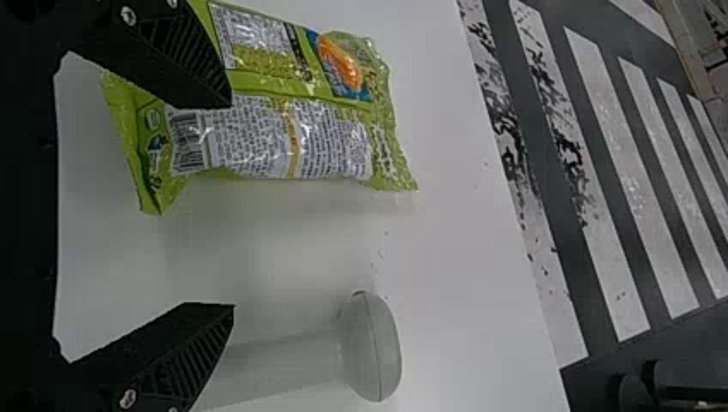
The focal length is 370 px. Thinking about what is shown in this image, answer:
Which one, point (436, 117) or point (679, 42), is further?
point (679, 42)

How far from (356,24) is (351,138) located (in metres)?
0.193

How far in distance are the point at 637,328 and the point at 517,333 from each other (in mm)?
2169

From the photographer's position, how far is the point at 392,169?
331 millimetres

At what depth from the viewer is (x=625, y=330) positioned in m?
1.950

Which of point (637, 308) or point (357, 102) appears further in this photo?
point (637, 308)

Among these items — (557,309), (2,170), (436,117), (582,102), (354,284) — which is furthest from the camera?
(582,102)

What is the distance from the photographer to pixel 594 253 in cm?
202.8

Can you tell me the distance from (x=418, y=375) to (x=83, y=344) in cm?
23.3

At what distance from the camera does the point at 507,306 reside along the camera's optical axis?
39.4 cm

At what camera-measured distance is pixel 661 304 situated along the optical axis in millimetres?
2283

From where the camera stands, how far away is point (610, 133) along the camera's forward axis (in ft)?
8.879

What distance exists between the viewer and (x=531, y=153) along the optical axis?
6.564 feet

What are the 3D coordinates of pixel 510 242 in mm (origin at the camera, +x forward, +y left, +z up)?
(431, -163, -45)

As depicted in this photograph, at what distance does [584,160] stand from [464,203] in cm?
230.0

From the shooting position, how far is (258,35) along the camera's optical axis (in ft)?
0.864

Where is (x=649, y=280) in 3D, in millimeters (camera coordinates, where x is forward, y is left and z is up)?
(2298, -1741, -475)
